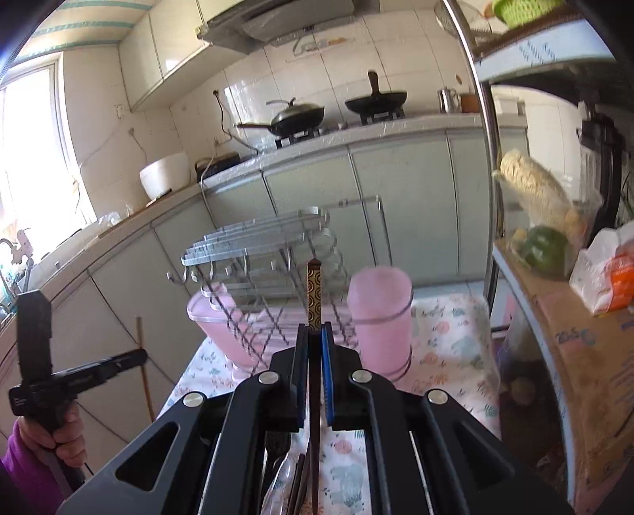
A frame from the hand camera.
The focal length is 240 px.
the shiny metal pole at pixel x=489, y=159 distance from lens: 14.5 inches
farther target (the pink drip tray at pixel x=216, y=329, the pink cup at pixel x=380, y=317): The pink drip tray
the point at x=373, y=350 camera depth: 9.0 inches
true distance the pink cup at pixel x=380, y=317 to the shiny metal pole at pixel x=489, y=159: 17.4 inches
